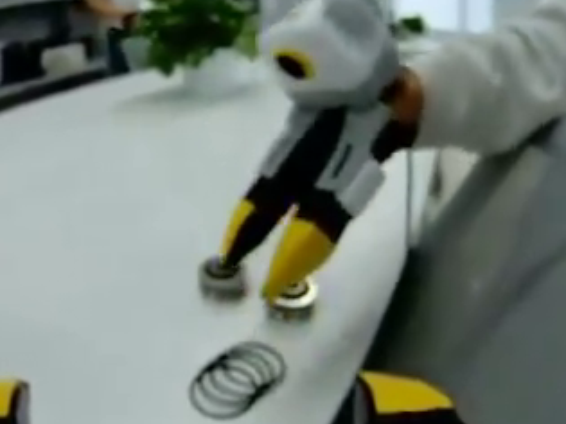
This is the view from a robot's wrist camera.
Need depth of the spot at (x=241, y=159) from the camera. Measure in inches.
The depth is 22.9 in.

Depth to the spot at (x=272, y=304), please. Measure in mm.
291 mm.

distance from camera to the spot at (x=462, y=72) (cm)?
It's roughly 26.1 cm from the lens.

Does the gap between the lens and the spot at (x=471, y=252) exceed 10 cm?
Yes.

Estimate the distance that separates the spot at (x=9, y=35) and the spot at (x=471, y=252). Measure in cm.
About 299.2 cm, straight-line.

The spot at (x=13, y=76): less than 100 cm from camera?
No.

